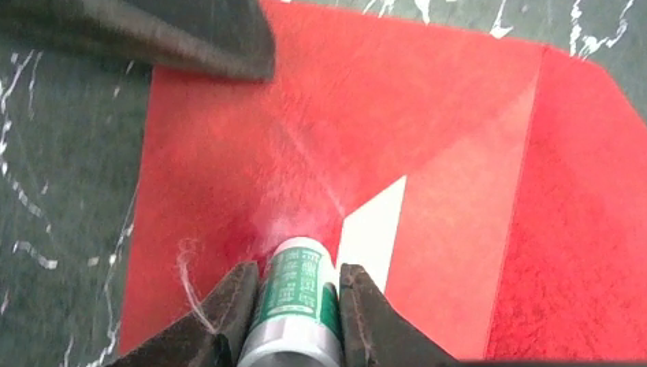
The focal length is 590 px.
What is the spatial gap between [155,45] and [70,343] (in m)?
0.101

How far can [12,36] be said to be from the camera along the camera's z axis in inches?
4.68

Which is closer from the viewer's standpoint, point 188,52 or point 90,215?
point 188,52

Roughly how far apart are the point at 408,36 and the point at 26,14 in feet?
0.338

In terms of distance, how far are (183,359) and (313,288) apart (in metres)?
0.045

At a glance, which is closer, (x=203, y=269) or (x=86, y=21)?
(x=86, y=21)

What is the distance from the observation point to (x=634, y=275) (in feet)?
0.518

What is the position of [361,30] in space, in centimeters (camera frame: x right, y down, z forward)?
(1.1, -4.3, 16.9)

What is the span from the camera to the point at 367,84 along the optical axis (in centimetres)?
17.0

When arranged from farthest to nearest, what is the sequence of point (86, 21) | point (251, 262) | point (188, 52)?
point (251, 262) > point (188, 52) > point (86, 21)

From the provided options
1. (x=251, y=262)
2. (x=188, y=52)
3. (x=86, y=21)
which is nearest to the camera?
(x=86, y=21)

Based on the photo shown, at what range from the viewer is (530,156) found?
17.3 cm

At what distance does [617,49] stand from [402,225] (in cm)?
8.1

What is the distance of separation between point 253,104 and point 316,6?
0.107 ft

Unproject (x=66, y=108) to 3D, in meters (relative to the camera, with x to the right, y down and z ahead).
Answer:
(-0.073, -0.021, 0.169)

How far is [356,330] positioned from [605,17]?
12.9 centimetres

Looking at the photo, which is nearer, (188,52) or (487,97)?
(188,52)

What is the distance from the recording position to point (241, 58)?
0.489 feet

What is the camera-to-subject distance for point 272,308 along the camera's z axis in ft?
0.382

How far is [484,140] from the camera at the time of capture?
0.567 ft

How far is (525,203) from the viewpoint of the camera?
174 mm

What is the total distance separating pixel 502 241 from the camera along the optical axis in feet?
0.576

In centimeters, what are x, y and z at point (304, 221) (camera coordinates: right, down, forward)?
(-0.5, 1.1, 17.1)
